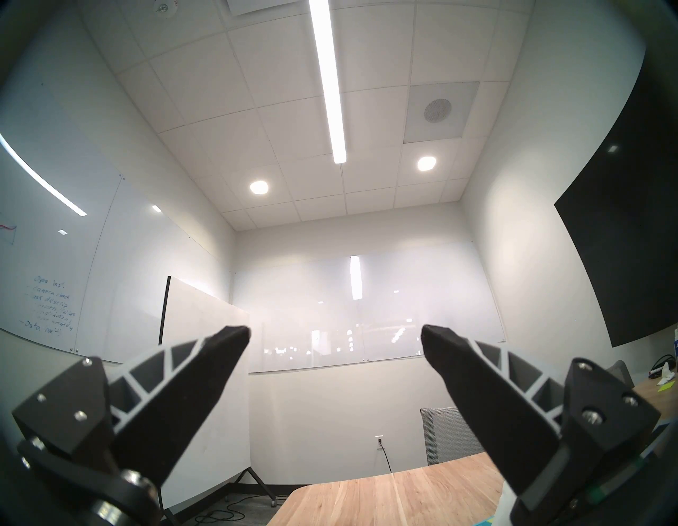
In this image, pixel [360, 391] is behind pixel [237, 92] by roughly 0.71 m.
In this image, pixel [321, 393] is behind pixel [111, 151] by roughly 1.05 m.
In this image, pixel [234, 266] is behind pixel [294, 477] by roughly 1.05 m.
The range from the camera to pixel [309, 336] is 2.80 m.
